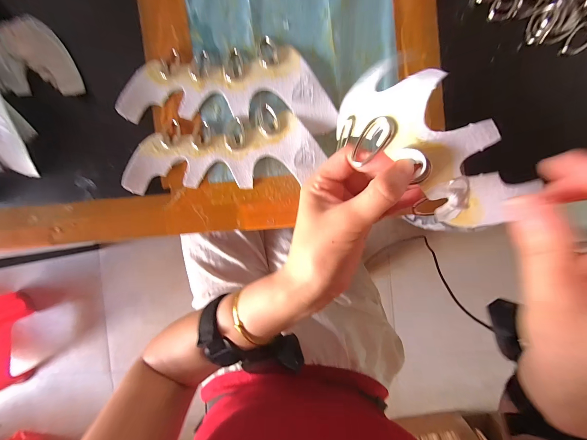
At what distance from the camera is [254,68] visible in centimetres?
25.3

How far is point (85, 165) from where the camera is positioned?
27.1cm

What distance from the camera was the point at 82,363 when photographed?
114.6 centimetres

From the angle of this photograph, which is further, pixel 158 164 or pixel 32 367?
pixel 32 367

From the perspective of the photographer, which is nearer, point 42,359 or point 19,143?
point 19,143

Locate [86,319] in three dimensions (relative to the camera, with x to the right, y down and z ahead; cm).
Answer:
(-94.4, 45.4, 113.0)

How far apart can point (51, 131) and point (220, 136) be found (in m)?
0.187

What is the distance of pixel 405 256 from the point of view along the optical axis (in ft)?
3.109

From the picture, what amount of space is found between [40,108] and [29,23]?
78 mm

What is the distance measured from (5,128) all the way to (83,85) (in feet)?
0.274

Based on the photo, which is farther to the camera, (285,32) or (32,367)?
(32,367)

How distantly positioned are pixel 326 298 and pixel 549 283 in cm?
12.6

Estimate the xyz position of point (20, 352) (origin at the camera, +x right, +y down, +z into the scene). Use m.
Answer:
(-1.125, 0.548, 1.021)

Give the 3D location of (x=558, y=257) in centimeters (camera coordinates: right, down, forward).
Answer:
(12.6, 1.8, 11.9)

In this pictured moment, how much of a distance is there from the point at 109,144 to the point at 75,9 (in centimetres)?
15.3

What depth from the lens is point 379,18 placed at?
0.248m

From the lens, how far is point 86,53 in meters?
0.274

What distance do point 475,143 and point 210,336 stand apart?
245 millimetres

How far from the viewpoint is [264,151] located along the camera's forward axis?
0.253 metres

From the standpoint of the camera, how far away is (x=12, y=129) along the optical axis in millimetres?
250

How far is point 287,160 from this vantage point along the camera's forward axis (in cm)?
25.0
